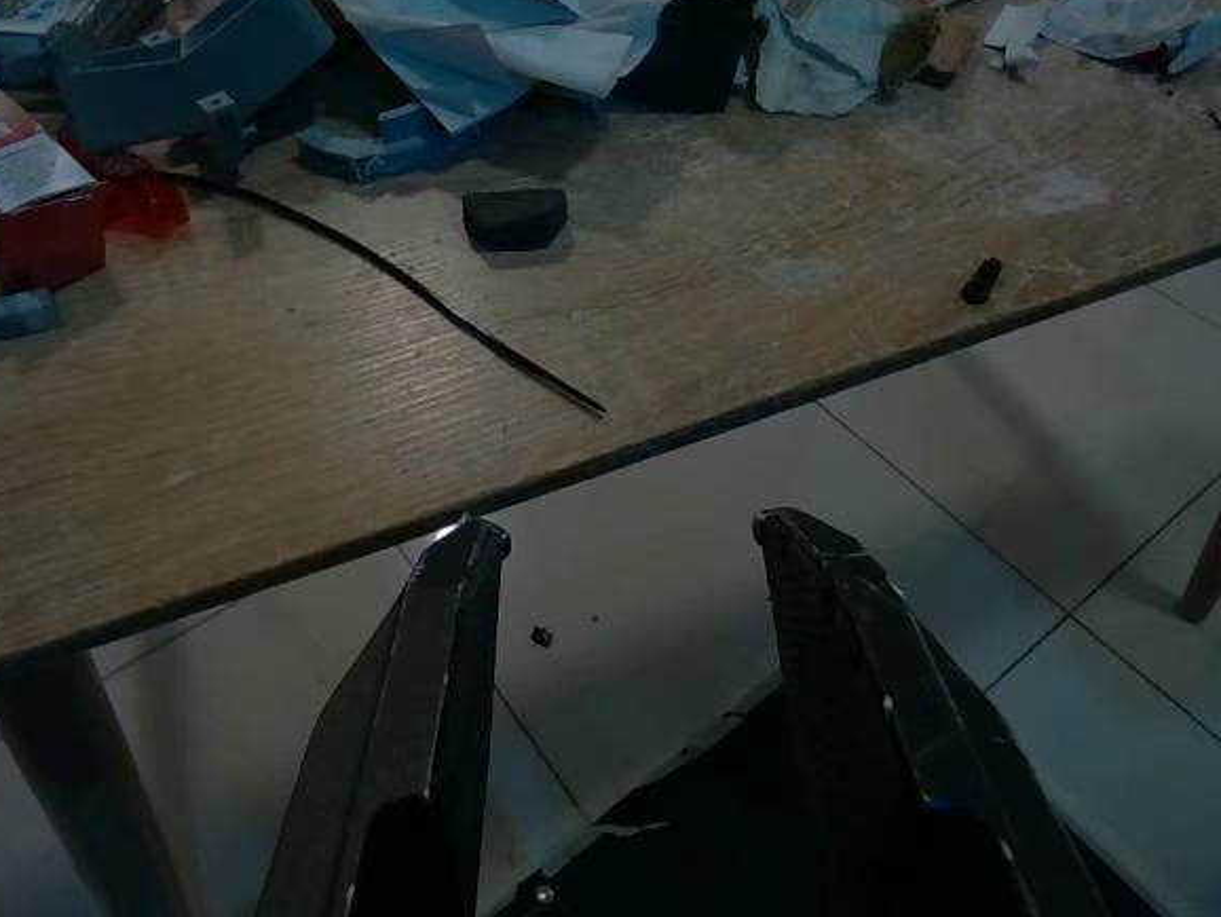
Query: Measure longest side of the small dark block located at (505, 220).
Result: 3.3cm
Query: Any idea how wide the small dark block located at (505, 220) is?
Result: 2.0cm
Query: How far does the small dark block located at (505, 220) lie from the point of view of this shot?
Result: 27.5cm
